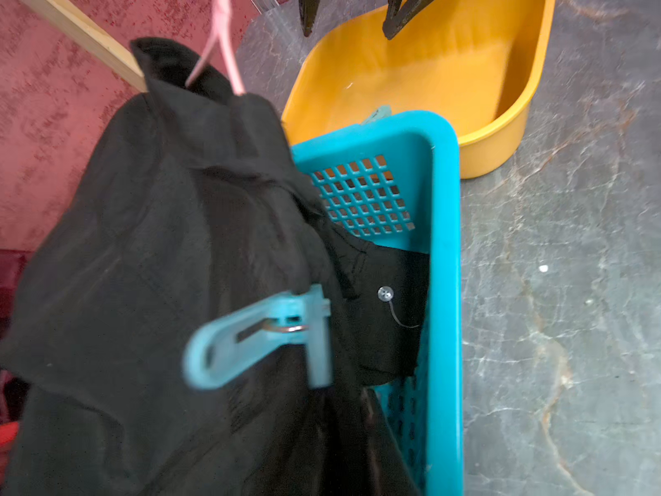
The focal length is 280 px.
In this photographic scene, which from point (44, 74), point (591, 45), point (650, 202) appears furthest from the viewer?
point (44, 74)

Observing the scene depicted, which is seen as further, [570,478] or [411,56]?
[411,56]

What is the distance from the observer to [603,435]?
0.485 feet

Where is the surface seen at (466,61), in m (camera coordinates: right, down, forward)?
(0.141, -0.180, 0.277)

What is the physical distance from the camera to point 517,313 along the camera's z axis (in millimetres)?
188

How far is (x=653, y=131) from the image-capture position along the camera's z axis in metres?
0.179

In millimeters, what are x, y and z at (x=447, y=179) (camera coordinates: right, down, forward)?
(58, -32, 135)

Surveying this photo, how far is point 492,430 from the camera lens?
6.90 inches

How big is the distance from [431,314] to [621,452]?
140 mm

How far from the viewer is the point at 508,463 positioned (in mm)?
166

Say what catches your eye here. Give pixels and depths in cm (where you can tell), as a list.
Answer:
- thin pink hanger (221, 17)
- black shirt (145, 258): 15.6 cm

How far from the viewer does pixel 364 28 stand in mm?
304

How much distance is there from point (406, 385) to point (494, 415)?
5.8 cm

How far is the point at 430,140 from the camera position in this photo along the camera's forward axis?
15.0 cm

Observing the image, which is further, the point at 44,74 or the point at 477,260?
the point at 44,74

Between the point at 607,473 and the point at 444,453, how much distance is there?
12.5cm

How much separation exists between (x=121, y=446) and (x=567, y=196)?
0.314 meters

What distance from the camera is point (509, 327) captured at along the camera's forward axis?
188 mm
